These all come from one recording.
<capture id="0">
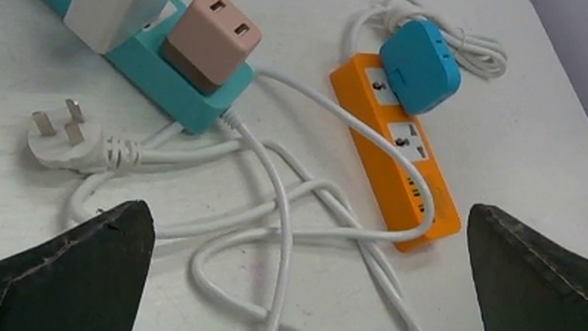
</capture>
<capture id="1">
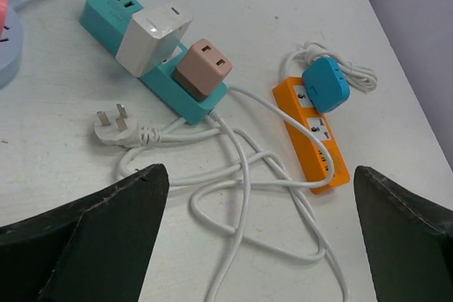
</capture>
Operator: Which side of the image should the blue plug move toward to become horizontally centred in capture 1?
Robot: left
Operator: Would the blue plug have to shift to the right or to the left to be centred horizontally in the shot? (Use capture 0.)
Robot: left
